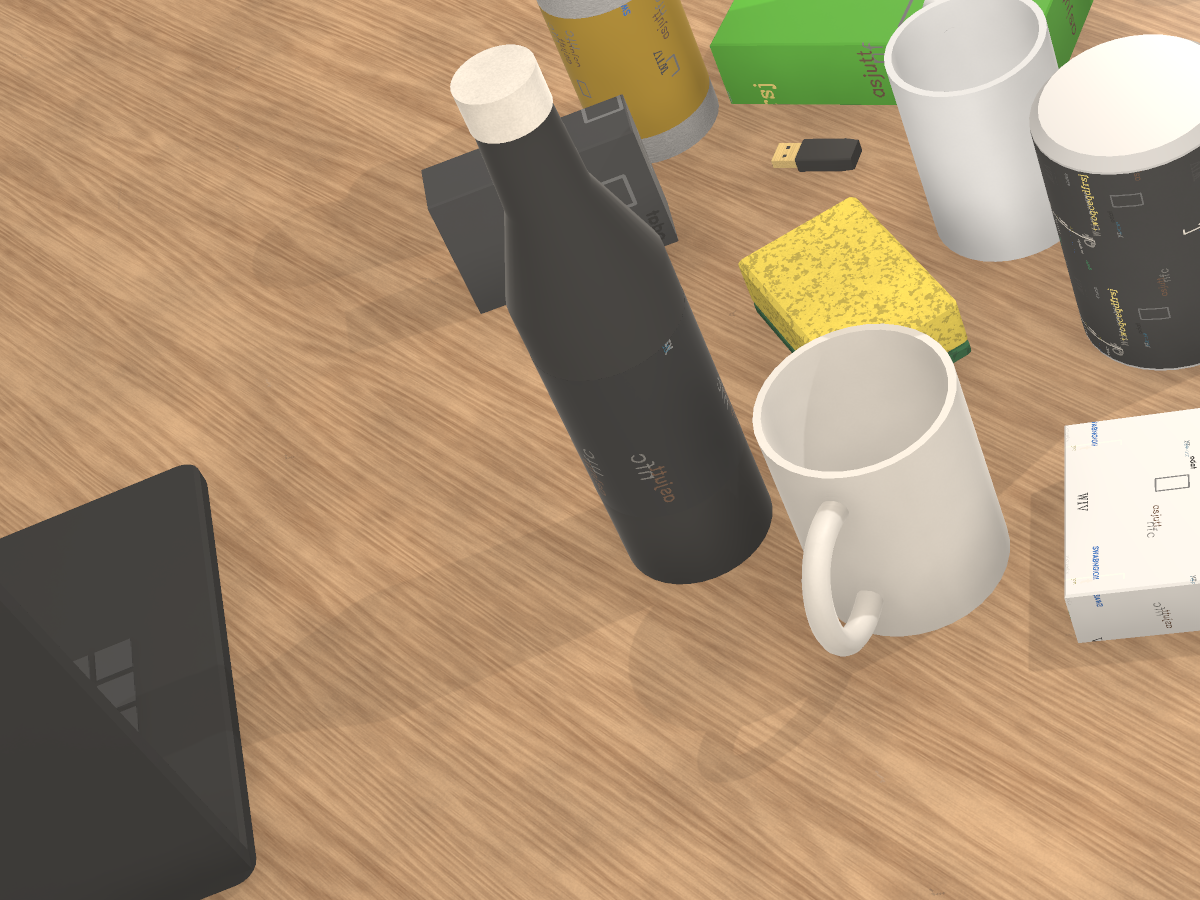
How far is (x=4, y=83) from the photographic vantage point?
54.01 inches

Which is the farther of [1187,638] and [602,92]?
[602,92]

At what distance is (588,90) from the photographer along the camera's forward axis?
1.112 meters

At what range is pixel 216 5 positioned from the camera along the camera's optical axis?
4.442 feet

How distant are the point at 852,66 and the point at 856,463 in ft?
0.793

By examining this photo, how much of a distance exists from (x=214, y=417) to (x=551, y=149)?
1.120 feet

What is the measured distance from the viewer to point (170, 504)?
1.063 meters

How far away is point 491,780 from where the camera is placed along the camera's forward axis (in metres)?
0.915

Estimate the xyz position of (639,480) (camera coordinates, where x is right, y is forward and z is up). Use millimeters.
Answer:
(15, 908, -11)

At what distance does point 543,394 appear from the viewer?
1051mm

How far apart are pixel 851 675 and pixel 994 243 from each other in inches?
8.38

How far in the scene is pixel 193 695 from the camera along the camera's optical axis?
98.0 centimetres

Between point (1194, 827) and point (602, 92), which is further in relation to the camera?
point (602, 92)

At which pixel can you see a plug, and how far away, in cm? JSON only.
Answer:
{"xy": [818, 155], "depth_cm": 108.6}

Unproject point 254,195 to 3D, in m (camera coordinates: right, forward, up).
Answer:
(-0.171, 1.220, 0.126)

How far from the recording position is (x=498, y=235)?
107.1cm

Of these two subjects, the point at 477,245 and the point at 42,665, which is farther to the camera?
the point at 477,245

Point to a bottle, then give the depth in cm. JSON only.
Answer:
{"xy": [613, 337], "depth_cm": 85.8}

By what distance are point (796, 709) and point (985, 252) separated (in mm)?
230
